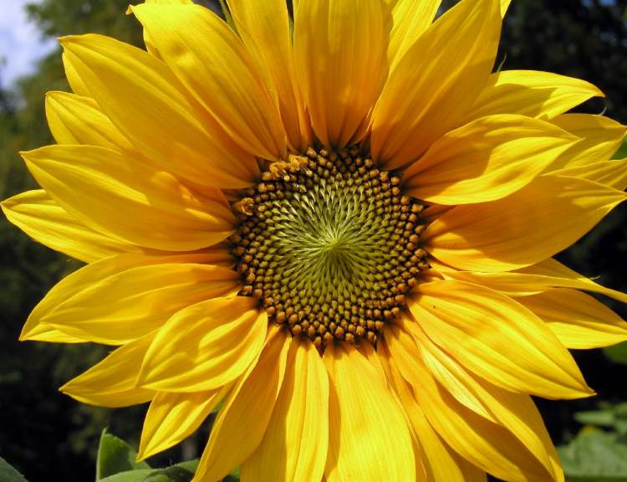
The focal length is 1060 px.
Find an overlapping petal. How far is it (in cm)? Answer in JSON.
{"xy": [129, 197], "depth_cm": 33.0}
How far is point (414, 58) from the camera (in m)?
0.327
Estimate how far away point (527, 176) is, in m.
0.321
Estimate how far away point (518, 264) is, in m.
0.334
